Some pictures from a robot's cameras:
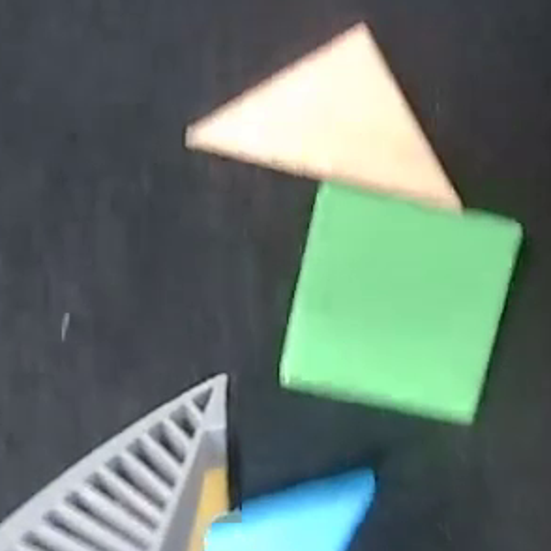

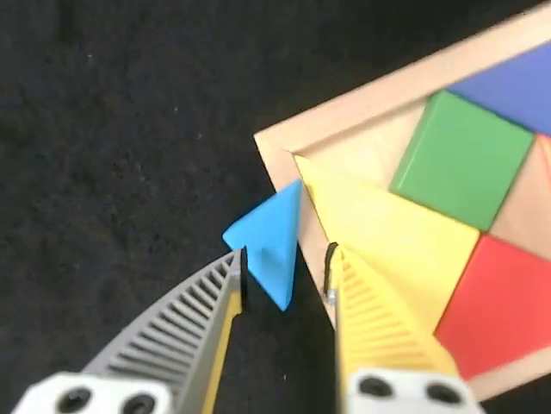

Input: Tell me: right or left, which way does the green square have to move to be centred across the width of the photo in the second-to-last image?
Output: left
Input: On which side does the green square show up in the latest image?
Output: right
